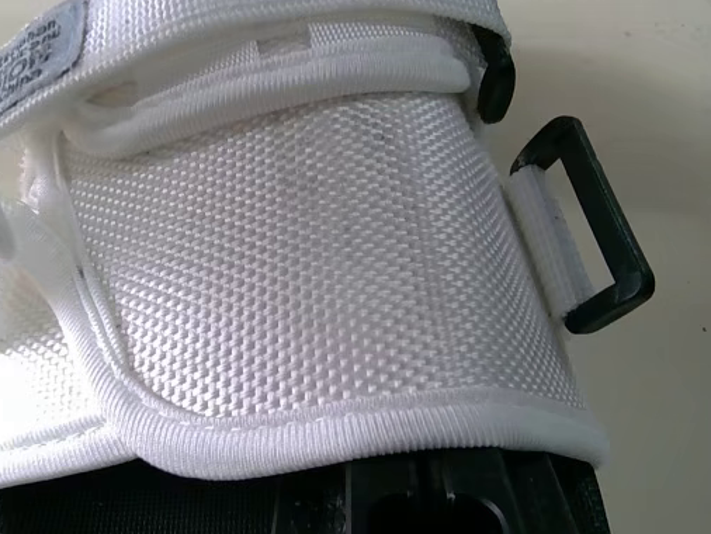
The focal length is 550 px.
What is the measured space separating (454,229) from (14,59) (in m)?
0.068

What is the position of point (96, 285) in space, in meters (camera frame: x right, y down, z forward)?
(-0.035, 0.003, 0.073)

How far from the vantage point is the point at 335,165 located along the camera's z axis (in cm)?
6.8

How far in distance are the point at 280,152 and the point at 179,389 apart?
3.2 centimetres

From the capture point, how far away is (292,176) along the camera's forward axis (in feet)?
0.224

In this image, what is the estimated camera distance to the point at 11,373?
3.22 inches

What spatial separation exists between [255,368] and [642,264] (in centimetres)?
6.6

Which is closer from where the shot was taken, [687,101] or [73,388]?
[73,388]

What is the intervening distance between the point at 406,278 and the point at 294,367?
0.057 feet

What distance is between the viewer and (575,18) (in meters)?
0.211

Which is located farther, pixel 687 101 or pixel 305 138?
pixel 687 101

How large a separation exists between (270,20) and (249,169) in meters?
0.019

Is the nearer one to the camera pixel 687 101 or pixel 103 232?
pixel 103 232

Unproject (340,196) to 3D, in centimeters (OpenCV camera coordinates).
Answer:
(-0.2, -0.8, 6.6)

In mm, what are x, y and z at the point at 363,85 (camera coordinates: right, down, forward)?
(1, -23, 71)

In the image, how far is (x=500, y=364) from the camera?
0.067 m

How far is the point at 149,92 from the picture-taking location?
0.072 meters

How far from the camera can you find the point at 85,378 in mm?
73

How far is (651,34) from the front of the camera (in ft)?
0.679

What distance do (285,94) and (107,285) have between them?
3.4cm

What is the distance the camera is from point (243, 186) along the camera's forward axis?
68 millimetres
